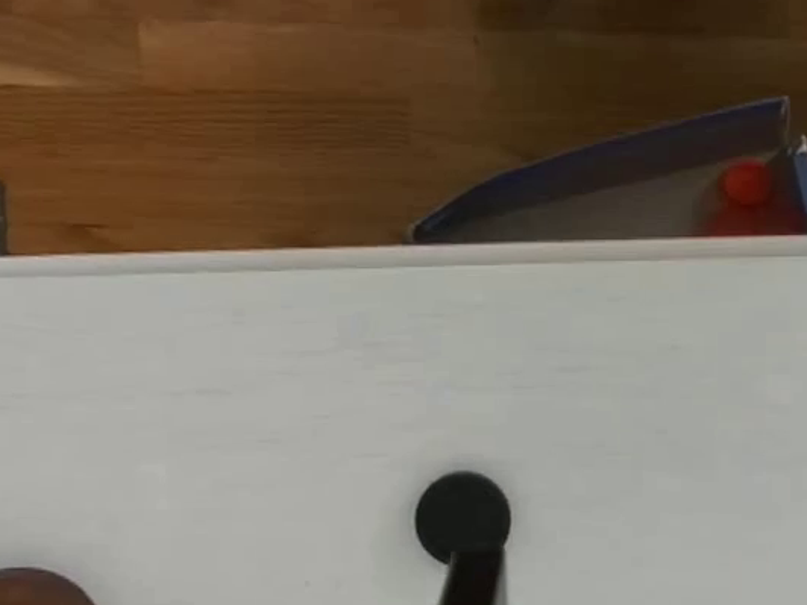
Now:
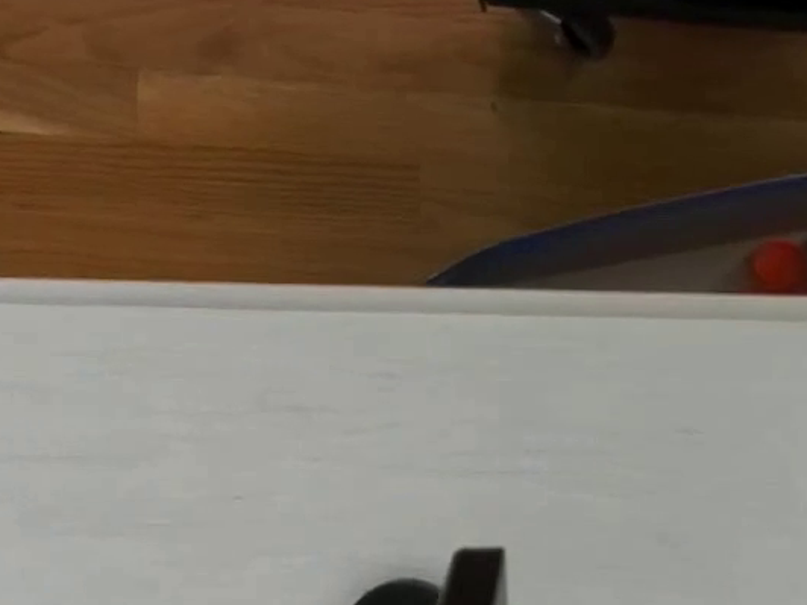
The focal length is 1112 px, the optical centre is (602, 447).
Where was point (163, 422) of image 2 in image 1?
[267, 361]
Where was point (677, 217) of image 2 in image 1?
[653, 145]
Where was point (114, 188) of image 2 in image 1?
[125, 134]
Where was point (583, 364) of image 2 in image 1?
[587, 301]
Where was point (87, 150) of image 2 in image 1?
[96, 99]
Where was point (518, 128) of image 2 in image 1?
[500, 59]
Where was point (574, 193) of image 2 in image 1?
[555, 119]
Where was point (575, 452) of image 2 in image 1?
[584, 369]
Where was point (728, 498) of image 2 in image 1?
[703, 398]
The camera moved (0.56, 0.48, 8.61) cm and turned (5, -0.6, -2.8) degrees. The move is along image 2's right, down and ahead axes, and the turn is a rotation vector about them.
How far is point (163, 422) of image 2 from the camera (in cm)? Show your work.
Same point in image 1: (267, 361)
Lens distortion: small
With the camera's turn undone = (267, 361) rotated by (-5, 0.6, 2.8) degrees = (283, 442)
Disparity in x = 283 - 163 = 120 px
Pixels from centre = 283 - 602 = -319 px
Depth = (focal length * move right - pixels from centre * move ahead) / disparity = (1112 * 0.56 - (-319) * 8.61) / 120 = (622.72 - (-2746.59)) / 120 = 3369.31 / 120 = 28.1 cm
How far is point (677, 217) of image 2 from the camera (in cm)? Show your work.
Same point in image 1: (653, 145)
Lens distortion: small
With the camera's turn undone = (653, 145) rotated by (-5, 0.6, 2.8) degrees = (676, 250)
Disparity in y = 250 - 217 = 33 px
Pixels from centre = 250 - 447 = -197 px
Depth = (focal length * move down - pixels from centre * move ahead) / disparity = (1112 * 0.48 - (-197) * 8.61) / 33 = (533.76 - (-1696.17)) / 33 = 2229.93 / 33 = 67.6 cm
